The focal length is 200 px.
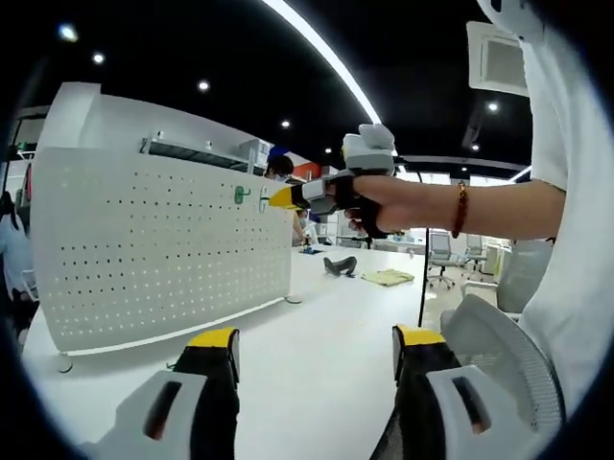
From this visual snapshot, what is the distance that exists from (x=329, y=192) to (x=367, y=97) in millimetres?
2485

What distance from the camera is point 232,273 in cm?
46.8

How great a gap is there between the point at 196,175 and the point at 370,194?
0.345 metres

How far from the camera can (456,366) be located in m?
0.054

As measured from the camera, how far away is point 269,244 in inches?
22.42

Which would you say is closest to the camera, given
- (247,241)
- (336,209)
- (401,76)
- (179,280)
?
(336,209)

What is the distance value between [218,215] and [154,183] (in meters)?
0.167

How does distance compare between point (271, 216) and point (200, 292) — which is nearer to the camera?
point (200, 292)

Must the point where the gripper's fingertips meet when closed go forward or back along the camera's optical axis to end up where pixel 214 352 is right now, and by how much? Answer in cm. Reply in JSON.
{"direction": "back", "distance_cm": 5.0}

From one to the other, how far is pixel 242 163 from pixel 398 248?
9.573 feet

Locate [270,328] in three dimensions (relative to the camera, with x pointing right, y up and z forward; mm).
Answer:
(-101, -226, 446)

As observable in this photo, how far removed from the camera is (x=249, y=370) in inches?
11.14

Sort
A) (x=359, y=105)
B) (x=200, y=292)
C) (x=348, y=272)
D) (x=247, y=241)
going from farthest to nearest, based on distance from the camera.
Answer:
1. (x=359, y=105)
2. (x=348, y=272)
3. (x=247, y=241)
4. (x=200, y=292)

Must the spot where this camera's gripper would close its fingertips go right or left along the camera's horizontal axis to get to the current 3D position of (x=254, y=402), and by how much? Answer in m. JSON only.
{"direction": "left", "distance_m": 0.081}

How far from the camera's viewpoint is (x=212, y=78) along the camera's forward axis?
1909 mm

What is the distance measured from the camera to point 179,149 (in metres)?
1.888

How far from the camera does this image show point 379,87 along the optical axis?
2229mm

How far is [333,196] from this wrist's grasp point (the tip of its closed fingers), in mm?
167

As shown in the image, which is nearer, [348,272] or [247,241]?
[247,241]

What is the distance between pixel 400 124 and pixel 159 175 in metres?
3.967

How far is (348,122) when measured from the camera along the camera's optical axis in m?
3.428

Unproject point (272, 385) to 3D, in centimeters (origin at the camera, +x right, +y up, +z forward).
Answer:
(-6.2, -24.1, 25.3)

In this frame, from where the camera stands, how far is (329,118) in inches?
130.77

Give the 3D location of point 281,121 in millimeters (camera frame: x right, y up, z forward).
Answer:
(-579, 2152, 3396)

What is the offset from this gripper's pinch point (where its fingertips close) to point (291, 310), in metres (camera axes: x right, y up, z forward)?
(-0.058, -0.170, 0.438)

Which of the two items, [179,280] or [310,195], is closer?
[310,195]

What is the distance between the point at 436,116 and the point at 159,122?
4.349 m
